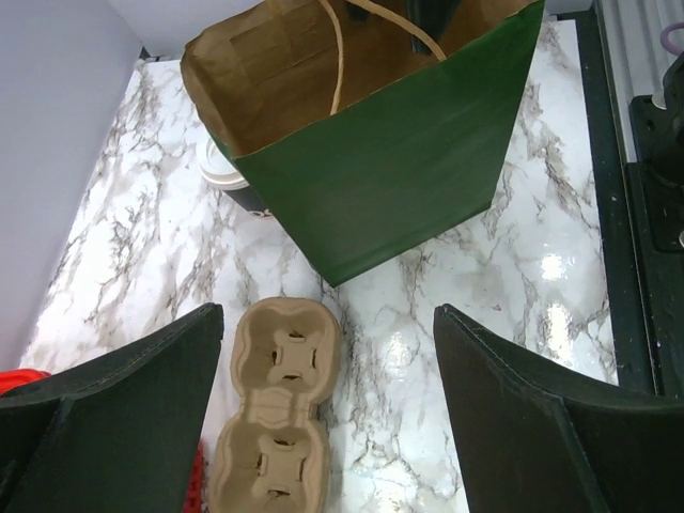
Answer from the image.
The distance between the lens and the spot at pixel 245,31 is 29.8 cm.
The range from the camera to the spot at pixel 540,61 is 55.0 cm.
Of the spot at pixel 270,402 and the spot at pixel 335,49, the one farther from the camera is the spot at pixel 270,402.
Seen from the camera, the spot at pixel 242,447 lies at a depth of 39.3 cm.
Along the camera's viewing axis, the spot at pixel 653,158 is 45.2 cm out.
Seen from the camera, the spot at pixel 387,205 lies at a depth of 36.9 cm.
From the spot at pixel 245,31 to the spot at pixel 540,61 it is 42.8 cm.
